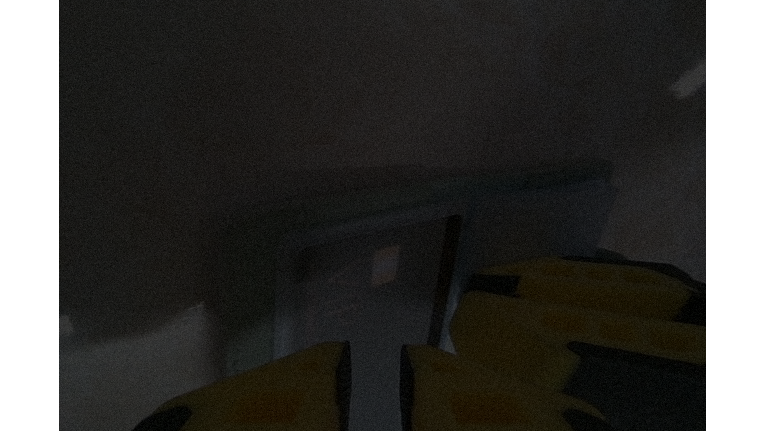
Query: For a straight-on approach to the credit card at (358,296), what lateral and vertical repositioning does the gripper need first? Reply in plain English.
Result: The end effector points straight at the credit card at (358,296) after shifting 0.005m to the left and 0.001m up.
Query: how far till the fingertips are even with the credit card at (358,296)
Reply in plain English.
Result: To be level with the credit card at (358,296), the gripper must still advance 0.023m.
